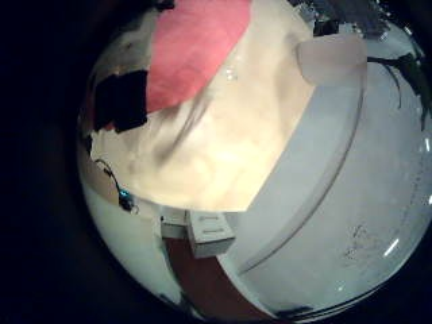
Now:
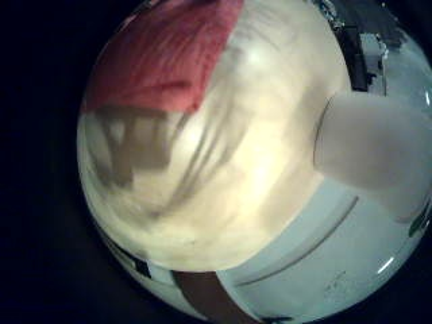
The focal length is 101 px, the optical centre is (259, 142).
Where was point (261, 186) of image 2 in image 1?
[274, 57]
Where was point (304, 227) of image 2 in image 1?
[306, 180]
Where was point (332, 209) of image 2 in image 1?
[329, 158]
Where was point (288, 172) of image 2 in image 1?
[285, 60]
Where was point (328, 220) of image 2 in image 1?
[328, 169]
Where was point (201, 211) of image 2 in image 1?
[251, 53]
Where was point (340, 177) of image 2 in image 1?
[311, 63]
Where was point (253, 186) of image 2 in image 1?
[271, 54]
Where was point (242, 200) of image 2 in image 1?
[267, 58]
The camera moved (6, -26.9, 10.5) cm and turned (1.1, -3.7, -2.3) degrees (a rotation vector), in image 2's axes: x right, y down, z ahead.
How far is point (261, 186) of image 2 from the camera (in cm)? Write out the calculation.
In image 1: (274, 57)
Lens distortion: too large to triangulate
Depth by eye ≈ 11.2 cm
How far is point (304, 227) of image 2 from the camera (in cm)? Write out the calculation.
In image 1: (306, 180)
Lens distortion: too large to triangulate
Depth by eye ≈ 50.2 cm
